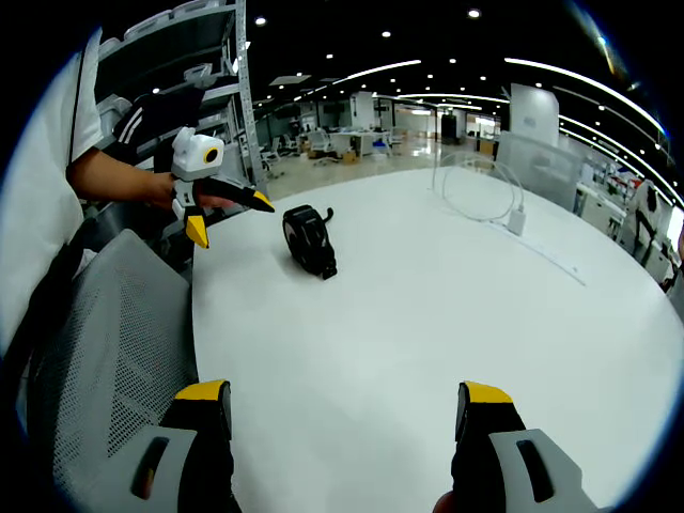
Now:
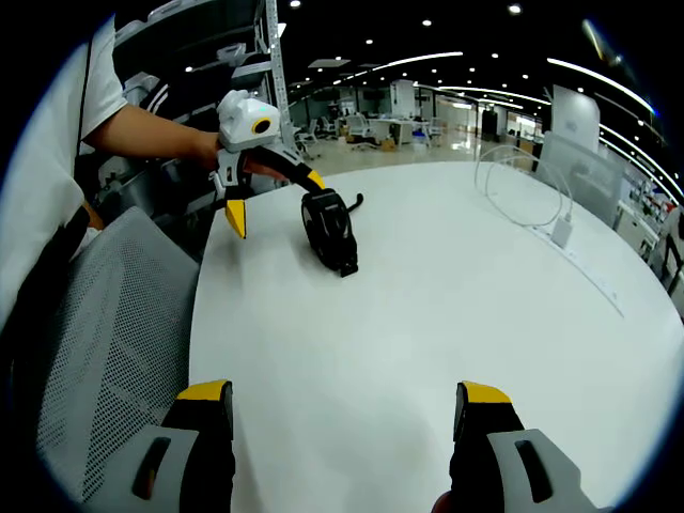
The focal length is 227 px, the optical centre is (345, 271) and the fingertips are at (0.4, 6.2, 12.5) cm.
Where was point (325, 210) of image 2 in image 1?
[306, 223]
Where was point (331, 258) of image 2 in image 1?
[313, 264]
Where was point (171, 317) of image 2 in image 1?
[171, 332]
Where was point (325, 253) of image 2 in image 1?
[308, 261]
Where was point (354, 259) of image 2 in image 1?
[333, 263]
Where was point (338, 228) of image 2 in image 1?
[318, 237]
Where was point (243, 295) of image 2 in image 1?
[235, 305]
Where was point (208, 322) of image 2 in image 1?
[209, 331]
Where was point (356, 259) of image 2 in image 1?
[335, 263]
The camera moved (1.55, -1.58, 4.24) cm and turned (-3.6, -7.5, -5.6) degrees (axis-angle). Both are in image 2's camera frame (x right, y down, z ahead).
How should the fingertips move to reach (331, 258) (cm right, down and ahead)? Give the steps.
Match in image 1: (313, 264)
Lens distortion: small
Corrected for the turn = (313, 264) rotated by (3.6, 7.5, 5.6) degrees = (344, 248)
Shift in x = 344 − 331 = 13 px
Pixels from centre = 344 − 345 = -1 px
Depth = (focal length × move right − pixels from centre × move ahead) ÷ shift = (227 × 1.55 − (-1) × 4.24) ÷ 13 = (351.85 − (-4.24)) ÷ 13 = 356.09 ÷ 13 = 27.4 cm
Right of the camera = (x − centre x) × depth ÷ focal length = (331 − 345) × 27.4 ÷ 227 = -1.7 cm
Down from the camera = (y − centre y) × depth ÷ focal length = (258 − 271) × 27.4 ÷ 227 = -1.6 cm
From the fingertips = (right, down, depth) − fingertips = (-1.7, -1.6, 27.4) − (0.4, 6.2, 12.5) = (-2.1, -7.8, 14.9) cm
Between the fingers? no
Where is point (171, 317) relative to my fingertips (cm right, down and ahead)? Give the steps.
Match in image 1: (171, 332)
Lens distortion: large, but it has little effect on this depth
Corrected for the turn = (171, 332) rotated by (3.6, 7.5, 5.6) degrees = (212, 298)
Shift in x = 212 − 171 = 41 px
Pixels from centre = 212 − 345 = -133 px
Depth = (focal length × move right − pixels from centre × move ahead) ÷ shift = (227 × 1.55 − (-133) × 4.24) ÷ 41 = (351.85 − (-563.92)) ÷ 41 = 915.77 ÷ 41 = 22.3 cm
Right of the camera ≈ -22.2 cm
Down from the camera ≈ 5.9 cm
From the fingertips = (right, down, depth) − fingertips = (-22.2, 5.9, 22.3) − (0.4, 6.2, 12.5) = (-22.6, -0.3, 9.8) cm
Between the fingers? no
